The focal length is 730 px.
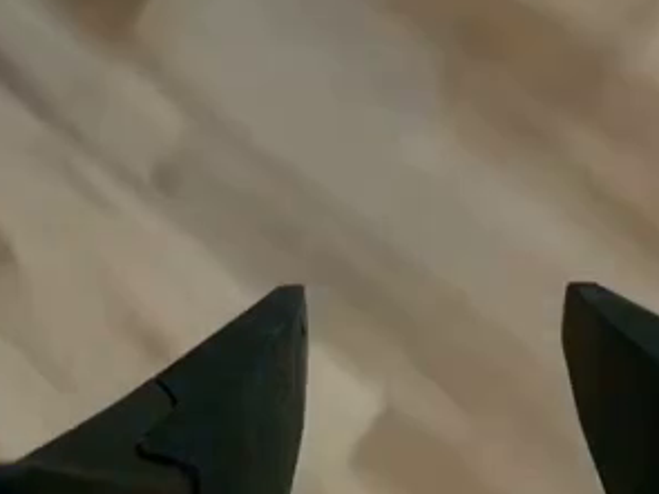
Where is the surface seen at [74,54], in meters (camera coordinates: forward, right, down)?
(0.343, -0.120, -0.091)

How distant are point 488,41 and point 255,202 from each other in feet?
0.390

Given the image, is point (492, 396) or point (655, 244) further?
point (492, 396)

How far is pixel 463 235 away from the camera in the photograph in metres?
0.287

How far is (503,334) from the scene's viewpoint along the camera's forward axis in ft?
0.930

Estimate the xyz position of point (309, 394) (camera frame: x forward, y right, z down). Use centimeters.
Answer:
(31.0, -0.8, 6.1)

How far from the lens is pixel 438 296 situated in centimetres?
29.1

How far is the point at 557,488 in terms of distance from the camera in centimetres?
27.9

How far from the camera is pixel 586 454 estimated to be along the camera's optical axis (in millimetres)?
275

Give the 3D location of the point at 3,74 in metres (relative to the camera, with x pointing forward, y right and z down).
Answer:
(0.357, -0.159, -0.084)

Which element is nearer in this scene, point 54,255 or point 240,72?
point 240,72

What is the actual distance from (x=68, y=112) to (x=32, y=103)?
0.021m

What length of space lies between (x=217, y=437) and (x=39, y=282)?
312 mm

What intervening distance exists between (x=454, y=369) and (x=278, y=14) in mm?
168

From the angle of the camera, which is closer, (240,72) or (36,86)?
(240,72)

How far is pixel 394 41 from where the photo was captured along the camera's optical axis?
11.56 inches

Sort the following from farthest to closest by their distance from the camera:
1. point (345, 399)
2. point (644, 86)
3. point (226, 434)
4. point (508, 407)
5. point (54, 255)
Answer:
point (54, 255)
point (345, 399)
point (508, 407)
point (644, 86)
point (226, 434)

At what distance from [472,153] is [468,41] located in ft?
0.149

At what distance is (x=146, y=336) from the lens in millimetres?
334

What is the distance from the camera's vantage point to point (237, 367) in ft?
0.258

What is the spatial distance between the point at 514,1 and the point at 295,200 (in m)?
0.122

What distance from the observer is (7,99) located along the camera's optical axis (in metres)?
0.356

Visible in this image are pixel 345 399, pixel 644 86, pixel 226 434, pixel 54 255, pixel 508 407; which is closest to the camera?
pixel 226 434
